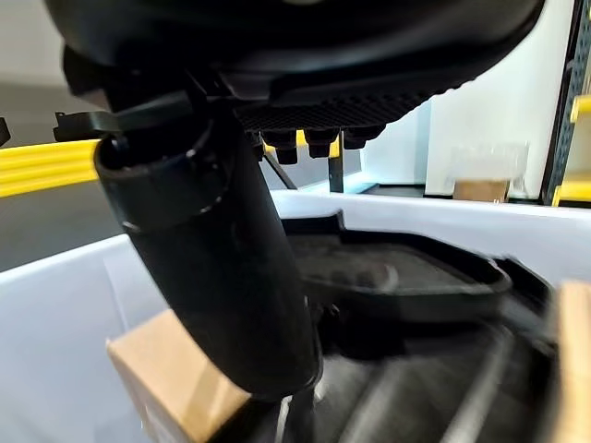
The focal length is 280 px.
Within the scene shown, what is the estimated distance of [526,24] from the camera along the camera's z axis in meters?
0.046

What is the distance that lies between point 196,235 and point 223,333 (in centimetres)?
3.0

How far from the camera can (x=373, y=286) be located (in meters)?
0.151

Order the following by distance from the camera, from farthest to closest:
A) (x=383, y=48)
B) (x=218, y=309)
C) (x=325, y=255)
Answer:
(x=325, y=255), (x=218, y=309), (x=383, y=48)

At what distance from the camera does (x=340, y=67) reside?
52 millimetres

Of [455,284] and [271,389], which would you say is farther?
[455,284]

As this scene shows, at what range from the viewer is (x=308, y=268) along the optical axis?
176 mm

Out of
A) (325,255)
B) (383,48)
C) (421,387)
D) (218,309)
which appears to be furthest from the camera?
(325,255)

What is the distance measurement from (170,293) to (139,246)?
14mm

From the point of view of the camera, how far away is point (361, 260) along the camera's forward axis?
0.181 meters

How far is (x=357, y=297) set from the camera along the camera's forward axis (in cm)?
13.4

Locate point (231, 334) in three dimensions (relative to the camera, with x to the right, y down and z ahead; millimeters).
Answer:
(-17, 28, 74)

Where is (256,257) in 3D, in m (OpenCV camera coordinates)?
(-0.010, 0.007, 0.068)

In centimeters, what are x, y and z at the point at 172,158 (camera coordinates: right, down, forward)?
(-2.4, -1.4, 5.4)

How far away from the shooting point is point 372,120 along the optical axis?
74 mm

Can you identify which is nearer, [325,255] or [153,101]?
[153,101]

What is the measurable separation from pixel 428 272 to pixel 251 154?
13.7 cm

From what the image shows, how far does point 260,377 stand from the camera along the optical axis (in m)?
0.086

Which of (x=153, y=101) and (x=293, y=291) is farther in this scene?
(x=293, y=291)

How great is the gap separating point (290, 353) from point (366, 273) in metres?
0.095

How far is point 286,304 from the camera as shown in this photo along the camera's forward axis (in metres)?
0.077
